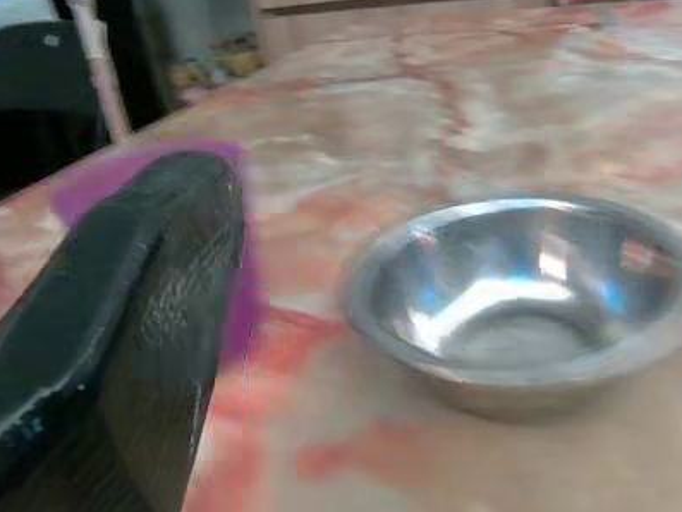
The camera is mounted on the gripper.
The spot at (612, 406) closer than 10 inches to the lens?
yep

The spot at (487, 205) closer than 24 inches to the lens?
yep

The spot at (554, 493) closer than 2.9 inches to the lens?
nope

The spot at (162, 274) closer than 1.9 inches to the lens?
nope

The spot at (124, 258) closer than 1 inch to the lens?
nope

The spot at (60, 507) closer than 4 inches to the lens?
yep

